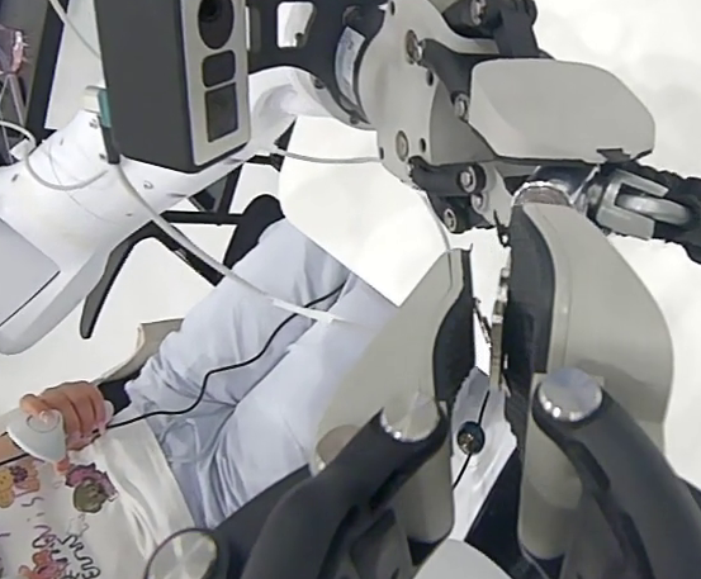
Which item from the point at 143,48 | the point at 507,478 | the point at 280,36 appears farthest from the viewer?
the point at 507,478

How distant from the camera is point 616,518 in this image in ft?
0.23

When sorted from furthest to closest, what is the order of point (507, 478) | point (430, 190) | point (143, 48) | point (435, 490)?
point (507, 478) → point (430, 190) → point (143, 48) → point (435, 490)

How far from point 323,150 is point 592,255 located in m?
0.62

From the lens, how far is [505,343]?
0.395 ft

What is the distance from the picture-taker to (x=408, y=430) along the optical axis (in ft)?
0.28

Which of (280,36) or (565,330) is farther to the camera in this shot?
(280,36)

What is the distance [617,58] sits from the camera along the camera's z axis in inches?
17.12

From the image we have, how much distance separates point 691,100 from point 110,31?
376 millimetres

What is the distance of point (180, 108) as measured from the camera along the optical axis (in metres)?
0.20

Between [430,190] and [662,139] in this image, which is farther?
[662,139]

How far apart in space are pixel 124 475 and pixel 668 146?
80.6 cm

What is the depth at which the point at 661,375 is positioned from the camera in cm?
9.2

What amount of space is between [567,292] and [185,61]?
145mm

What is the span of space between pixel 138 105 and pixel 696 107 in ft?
1.21

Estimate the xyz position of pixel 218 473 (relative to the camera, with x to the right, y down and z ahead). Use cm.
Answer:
(-17.8, 25.1, 90.8)

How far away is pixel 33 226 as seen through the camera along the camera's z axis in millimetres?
440

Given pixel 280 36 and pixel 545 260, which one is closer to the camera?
pixel 545 260

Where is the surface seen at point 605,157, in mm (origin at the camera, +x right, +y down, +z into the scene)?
(67, -36, 154)

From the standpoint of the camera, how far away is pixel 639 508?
0.07 m

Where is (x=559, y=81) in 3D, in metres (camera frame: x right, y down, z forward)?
(0.061, -0.063, 0.172)

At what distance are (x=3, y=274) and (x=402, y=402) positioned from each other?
1.413 feet

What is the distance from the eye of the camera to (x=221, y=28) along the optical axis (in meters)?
0.20
